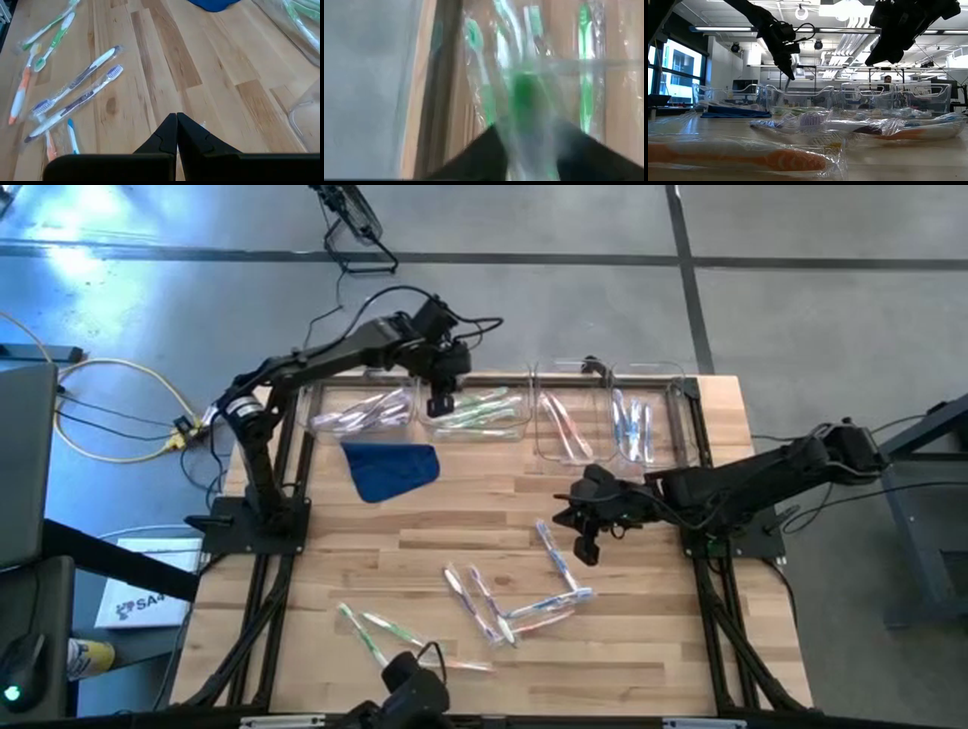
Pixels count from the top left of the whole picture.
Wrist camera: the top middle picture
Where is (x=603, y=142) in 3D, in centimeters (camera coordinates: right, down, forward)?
(10.9, 4.8, 22.0)

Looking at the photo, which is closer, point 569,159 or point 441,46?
point 569,159

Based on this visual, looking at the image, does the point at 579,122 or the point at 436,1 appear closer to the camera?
the point at 579,122

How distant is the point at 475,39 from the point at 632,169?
0.680ft

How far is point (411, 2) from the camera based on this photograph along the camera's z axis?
28.2 cm

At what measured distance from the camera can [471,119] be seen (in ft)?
0.794

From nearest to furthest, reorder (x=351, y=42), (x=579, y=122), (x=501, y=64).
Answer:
(x=579, y=122) < (x=501, y=64) < (x=351, y=42)

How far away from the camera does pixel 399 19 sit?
11.08 inches

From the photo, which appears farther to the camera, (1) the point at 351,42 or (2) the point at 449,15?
(1) the point at 351,42

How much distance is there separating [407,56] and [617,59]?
21.1 centimetres

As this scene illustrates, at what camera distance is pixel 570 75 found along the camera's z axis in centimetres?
23.1

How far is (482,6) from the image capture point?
0.844ft

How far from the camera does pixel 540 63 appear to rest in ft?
0.771

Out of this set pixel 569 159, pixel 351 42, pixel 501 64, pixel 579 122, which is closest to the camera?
pixel 569 159

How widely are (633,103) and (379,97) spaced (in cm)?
25.1

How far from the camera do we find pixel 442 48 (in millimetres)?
252

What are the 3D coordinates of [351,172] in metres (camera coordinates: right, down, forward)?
(-0.132, 0.083, 0.268)

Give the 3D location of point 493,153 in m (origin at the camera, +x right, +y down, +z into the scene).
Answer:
(0.003, 0.018, 0.072)

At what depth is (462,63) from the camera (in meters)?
0.251

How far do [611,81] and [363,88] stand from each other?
25.3 centimetres

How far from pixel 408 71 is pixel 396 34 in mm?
44

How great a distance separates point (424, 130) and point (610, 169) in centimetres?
20.2

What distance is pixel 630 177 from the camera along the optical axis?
0.056 meters
